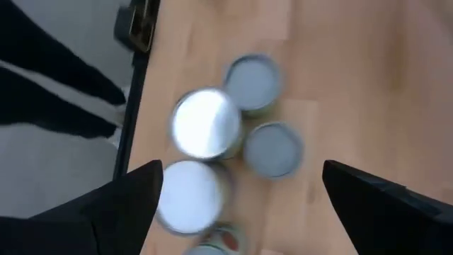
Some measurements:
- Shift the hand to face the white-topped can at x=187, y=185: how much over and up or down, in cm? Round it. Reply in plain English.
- You'd go 4 cm left and 6 cm down.
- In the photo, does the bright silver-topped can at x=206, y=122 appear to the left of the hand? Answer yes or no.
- Yes.
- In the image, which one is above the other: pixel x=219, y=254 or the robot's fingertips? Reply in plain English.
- In the image, the robot's fingertips are above pixel x=219, y=254.
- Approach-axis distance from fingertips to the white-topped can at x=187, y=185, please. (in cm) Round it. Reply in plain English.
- 8 cm ahead.
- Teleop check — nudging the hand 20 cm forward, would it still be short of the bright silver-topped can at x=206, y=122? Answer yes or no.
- No.
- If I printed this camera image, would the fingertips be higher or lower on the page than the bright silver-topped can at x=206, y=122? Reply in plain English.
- In the camera image, the fingertips appear lower than the bright silver-topped can at x=206, y=122.
